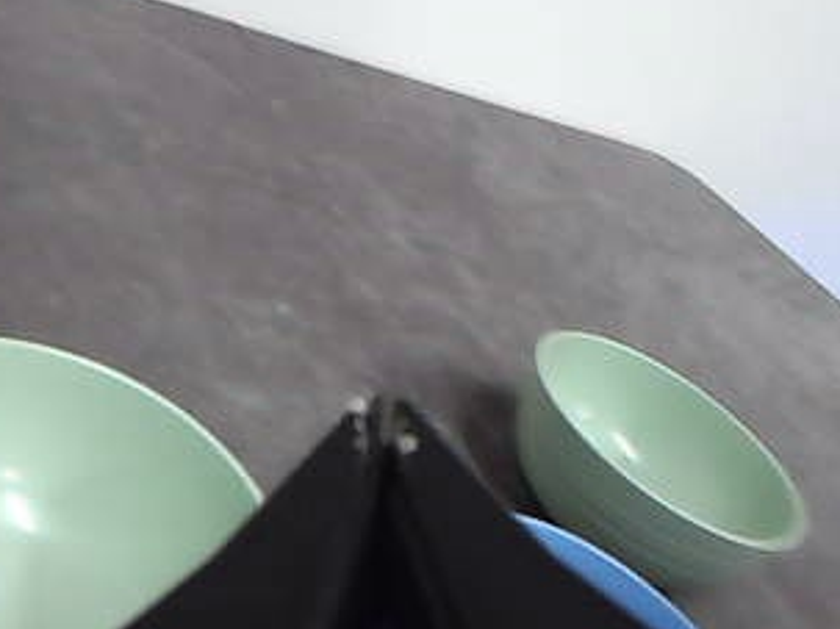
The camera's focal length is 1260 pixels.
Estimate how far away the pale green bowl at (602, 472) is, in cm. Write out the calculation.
Actual span ≈ 12.4 cm
Opposite edges: (525, 390), (788, 551)
Span in pixels = √((788 - 525)² + (551 - 390)²) = 308 px
Depth = focal length · actual span / span in pixels = 1260 · 12.4 / 308 = 50.7 cm
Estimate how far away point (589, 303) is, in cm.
80.9
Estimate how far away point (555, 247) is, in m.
0.870
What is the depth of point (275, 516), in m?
0.103
